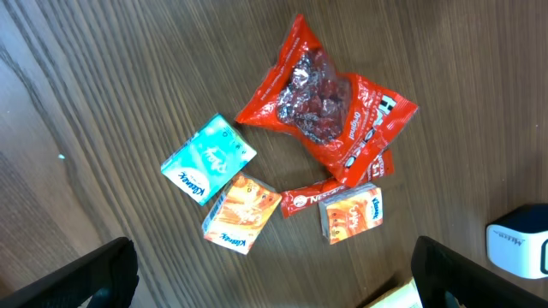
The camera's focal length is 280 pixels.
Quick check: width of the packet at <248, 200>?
To fit around the packet at <248, 200>, the fingers should spread 54 mm.
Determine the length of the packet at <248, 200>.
The longest visible dimension of the packet at <248, 200> is 76 mm.
